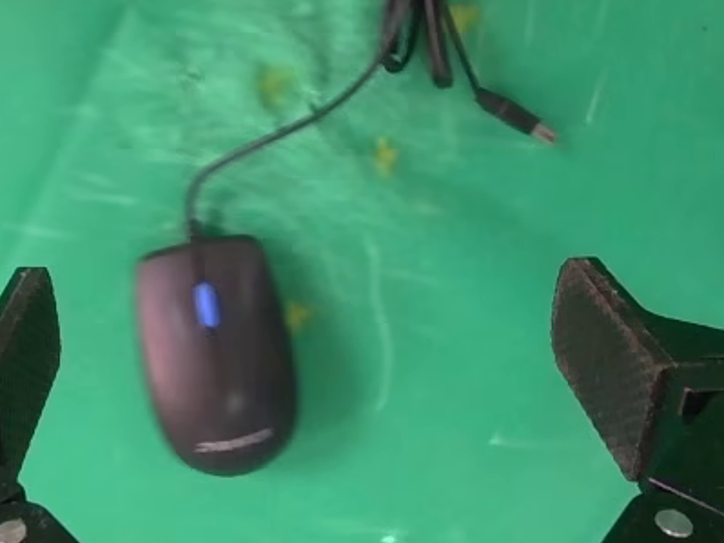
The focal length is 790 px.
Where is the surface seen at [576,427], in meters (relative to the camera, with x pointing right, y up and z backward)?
(0.099, -0.074, -0.394)

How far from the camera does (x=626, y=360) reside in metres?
0.128

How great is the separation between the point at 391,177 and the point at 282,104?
5.3 cm

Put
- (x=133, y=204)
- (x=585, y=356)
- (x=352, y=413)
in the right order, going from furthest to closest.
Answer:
(x=352, y=413), (x=133, y=204), (x=585, y=356)

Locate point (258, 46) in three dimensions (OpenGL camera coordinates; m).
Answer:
(-0.038, 0.081, -0.281)

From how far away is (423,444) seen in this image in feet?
1.230

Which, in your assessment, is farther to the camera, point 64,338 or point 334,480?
point 334,480

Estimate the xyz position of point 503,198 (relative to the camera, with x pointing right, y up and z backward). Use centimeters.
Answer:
(5.6, 3.0, -33.3)

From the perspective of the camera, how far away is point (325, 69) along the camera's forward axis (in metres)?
0.292

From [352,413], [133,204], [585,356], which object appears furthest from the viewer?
[352,413]

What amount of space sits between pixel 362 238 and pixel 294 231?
2.8 centimetres

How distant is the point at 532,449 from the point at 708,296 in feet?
0.347

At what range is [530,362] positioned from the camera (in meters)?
0.371

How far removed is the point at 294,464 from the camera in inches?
14.19

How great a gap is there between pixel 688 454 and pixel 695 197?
0.285 m

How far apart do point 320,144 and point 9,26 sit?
12.0 cm

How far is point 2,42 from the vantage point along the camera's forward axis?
25.7cm

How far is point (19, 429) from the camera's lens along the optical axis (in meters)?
0.116

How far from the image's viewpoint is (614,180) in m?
0.344

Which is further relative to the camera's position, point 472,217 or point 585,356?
point 472,217

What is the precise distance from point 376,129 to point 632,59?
0.346 ft

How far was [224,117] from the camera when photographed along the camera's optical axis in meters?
0.288
